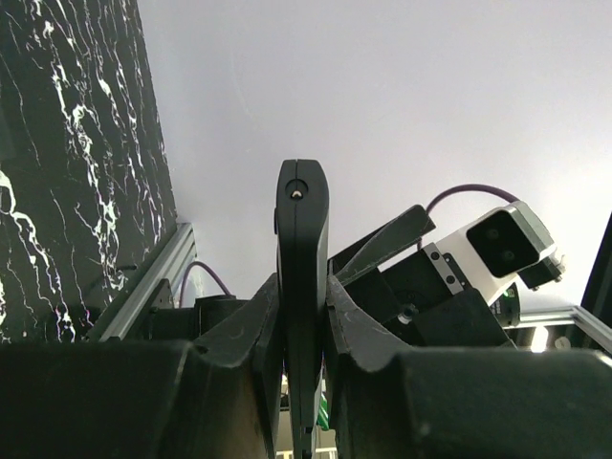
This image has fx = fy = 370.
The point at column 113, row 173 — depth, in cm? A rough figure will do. Looks like 46 cm.
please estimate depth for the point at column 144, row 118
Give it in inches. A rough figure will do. It's about 23 in away.
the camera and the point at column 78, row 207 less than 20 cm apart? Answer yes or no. No.
